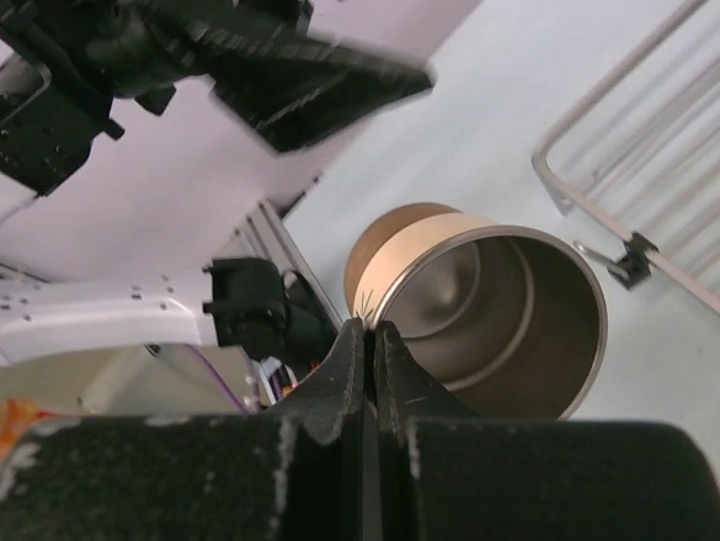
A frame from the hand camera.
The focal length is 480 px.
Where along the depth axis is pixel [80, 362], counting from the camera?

82.2 centimetres.

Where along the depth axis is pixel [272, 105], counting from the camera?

22.1 centimetres.

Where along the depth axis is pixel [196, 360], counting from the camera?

70.9 centimetres.

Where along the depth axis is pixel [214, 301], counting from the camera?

44.9 centimetres.

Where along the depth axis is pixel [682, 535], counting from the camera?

2.9 centimetres.

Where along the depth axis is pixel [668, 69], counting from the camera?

43.0 centimetres.

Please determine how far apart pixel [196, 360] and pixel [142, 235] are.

20.4 centimetres.

